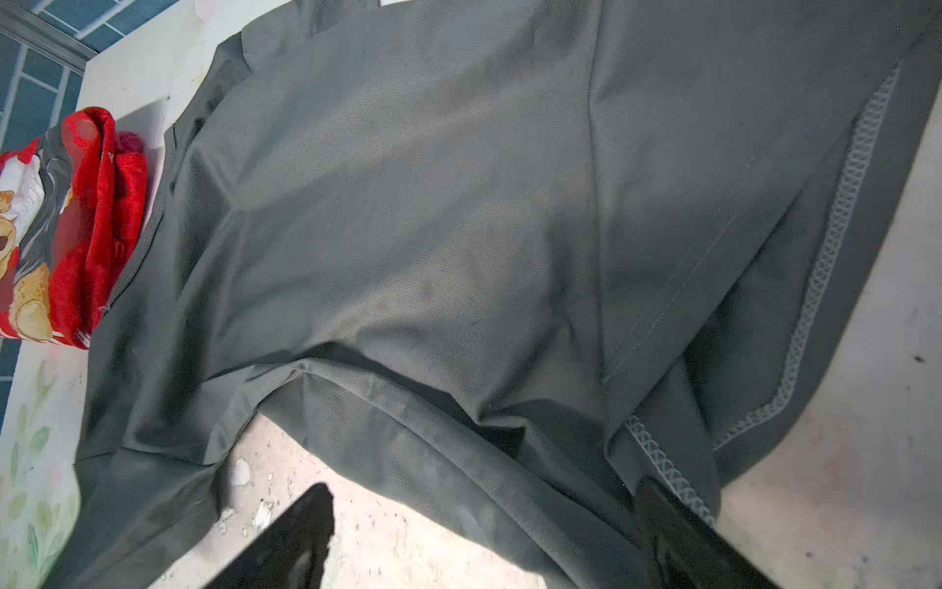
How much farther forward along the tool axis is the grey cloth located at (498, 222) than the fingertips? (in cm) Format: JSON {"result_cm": 11.7}
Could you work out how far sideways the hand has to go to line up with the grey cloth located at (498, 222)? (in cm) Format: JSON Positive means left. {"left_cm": -1.4}
